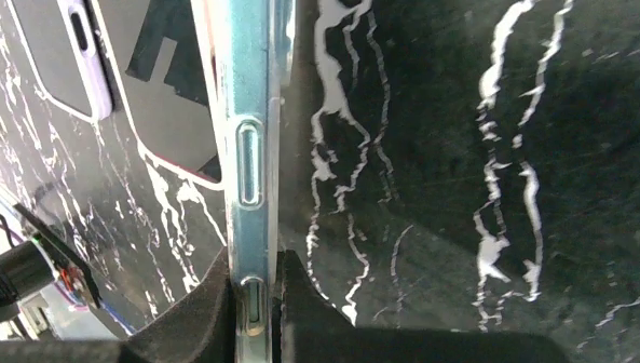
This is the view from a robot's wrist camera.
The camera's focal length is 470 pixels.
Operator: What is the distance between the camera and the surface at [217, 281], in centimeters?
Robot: about 10.8 centimeters
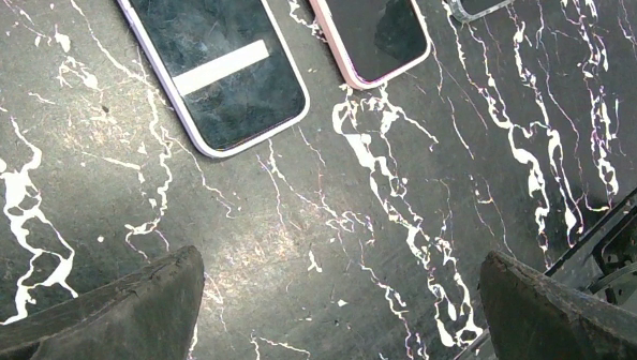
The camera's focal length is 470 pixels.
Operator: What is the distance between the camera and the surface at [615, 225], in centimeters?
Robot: about 45.1 centimeters
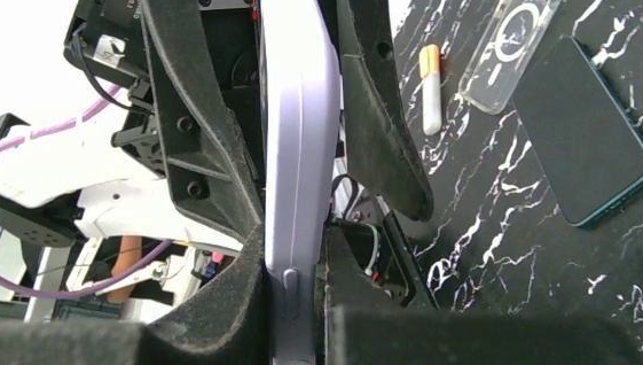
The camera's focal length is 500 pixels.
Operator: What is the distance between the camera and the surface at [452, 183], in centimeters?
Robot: about 49.4 centimeters
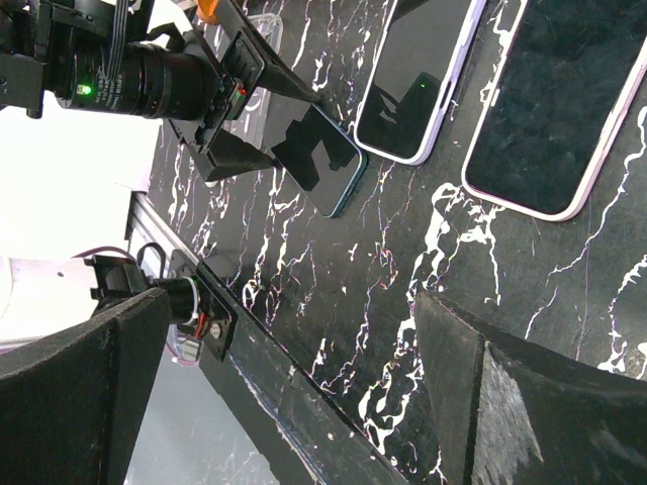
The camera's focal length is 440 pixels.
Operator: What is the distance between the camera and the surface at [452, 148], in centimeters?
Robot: about 30.9 centimeters
